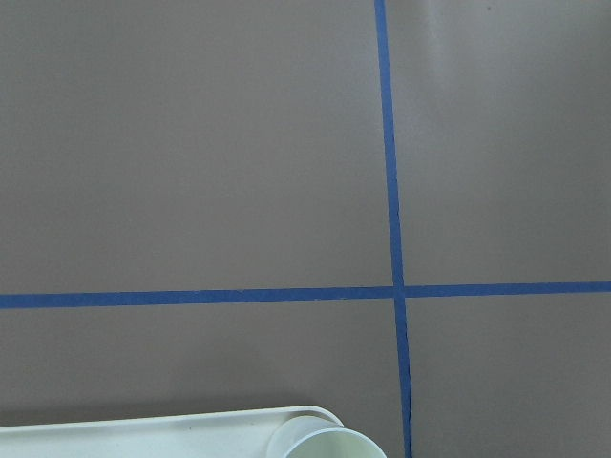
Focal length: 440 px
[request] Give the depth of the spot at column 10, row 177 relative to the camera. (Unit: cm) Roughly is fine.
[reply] roughly 33 centimeters
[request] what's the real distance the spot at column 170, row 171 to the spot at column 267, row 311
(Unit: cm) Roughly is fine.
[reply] roughly 14 centimeters
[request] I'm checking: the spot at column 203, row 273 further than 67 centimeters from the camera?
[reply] no
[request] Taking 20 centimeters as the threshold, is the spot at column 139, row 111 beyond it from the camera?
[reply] yes
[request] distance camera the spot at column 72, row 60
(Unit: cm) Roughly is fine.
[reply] roughly 35 centimeters
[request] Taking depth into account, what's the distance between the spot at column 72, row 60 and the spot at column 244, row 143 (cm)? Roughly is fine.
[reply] roughly 15 centimeters
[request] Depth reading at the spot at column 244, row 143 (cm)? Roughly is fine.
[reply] roughly 37 centimeters
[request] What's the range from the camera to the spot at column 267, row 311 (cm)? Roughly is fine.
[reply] roughly 35 centimeters
